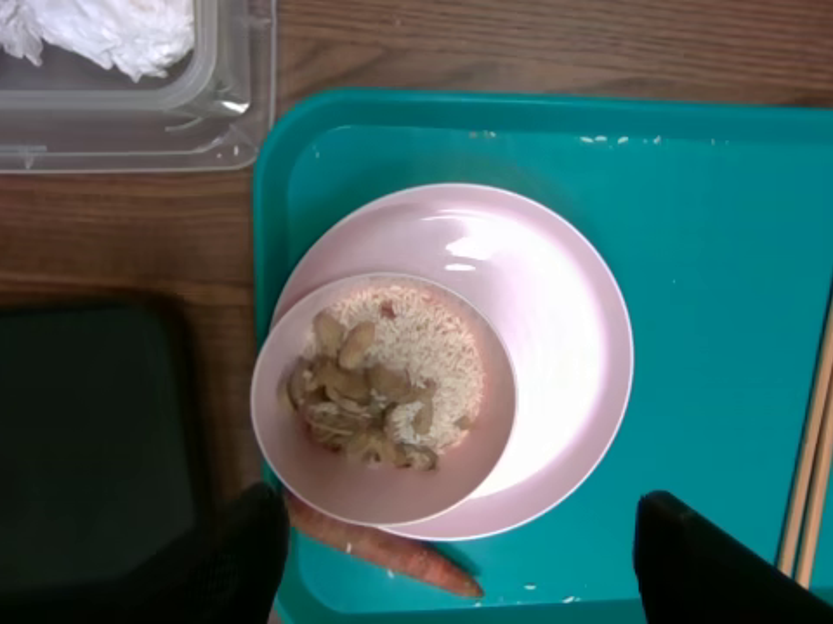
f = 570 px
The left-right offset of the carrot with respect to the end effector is 4cm to the left.
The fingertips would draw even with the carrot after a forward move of 14cm.
